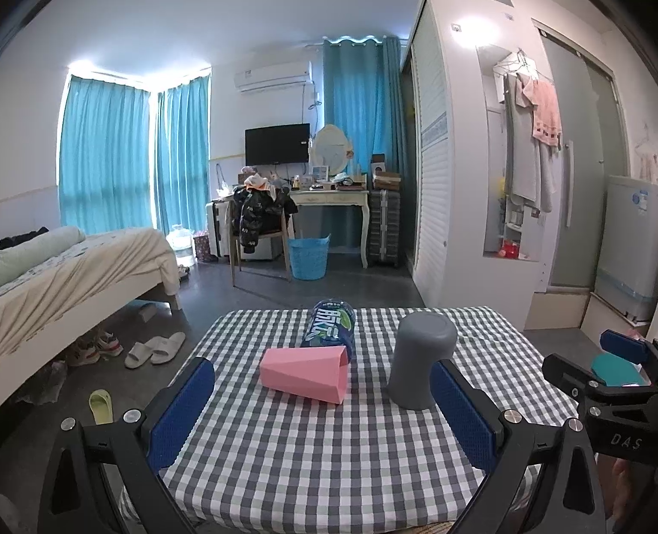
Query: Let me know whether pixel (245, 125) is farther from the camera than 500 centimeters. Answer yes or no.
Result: No
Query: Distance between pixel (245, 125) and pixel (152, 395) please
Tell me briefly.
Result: Roughly 281 centimeters.
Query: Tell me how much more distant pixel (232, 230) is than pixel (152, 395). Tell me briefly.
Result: Looks like 103 centimeters.
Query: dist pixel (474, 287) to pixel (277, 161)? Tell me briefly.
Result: I get 230 centimeters.
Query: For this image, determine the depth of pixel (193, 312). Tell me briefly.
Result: The camera is 156 centimeters from pixel (193, 312).
